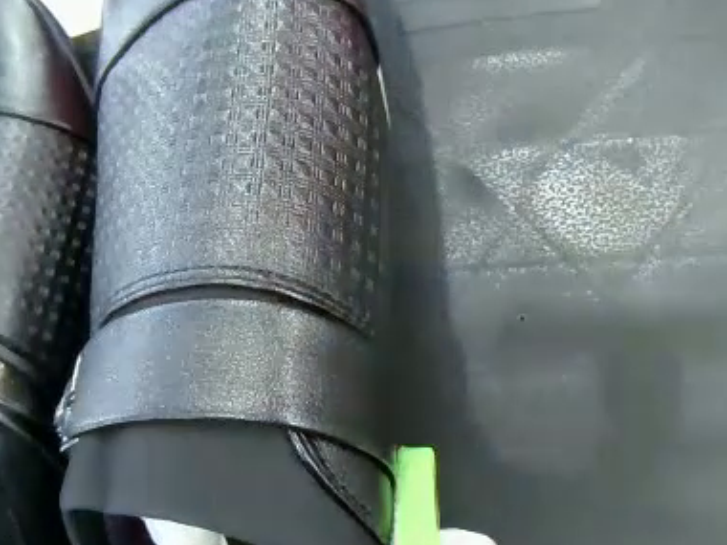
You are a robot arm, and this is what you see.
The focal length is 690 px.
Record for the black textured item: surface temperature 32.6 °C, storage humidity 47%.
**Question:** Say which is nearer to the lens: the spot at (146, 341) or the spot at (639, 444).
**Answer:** The spot at (146, 341)

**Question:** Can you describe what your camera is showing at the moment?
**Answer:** A black, leather-like item with an embossed woven pattern and a smooth strap across it fills much of the left side, with a similar dark item partly visible beside it at the left edge. They are on a dark grey surface with shiny patches of reflected light on the right. A bright green piece sticks up at the bottom, with bits of white near it.

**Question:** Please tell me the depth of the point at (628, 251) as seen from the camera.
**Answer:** 19.0 cm

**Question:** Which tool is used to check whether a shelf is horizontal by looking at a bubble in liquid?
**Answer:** A spirit level

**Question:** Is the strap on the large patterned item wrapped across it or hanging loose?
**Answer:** Wrapped across it

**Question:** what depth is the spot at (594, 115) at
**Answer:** 19.3 cm

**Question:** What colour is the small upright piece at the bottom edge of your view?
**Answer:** It is bright green.

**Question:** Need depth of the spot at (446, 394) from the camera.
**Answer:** 21.0 cm

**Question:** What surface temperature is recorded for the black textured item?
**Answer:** The recorded surface temperature is 32.6 °C.

